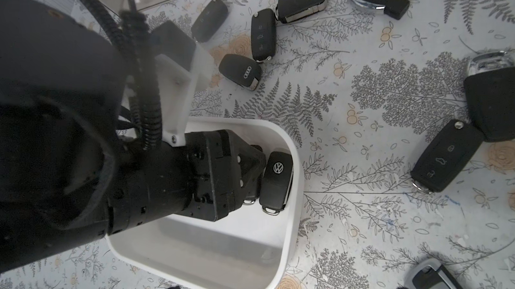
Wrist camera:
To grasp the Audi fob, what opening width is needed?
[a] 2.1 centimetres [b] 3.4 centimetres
[b] 3.4 centimetres
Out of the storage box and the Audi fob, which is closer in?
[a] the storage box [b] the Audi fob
[a] the storage box
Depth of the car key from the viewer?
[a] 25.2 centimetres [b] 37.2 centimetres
[a] 25.2 centimetres
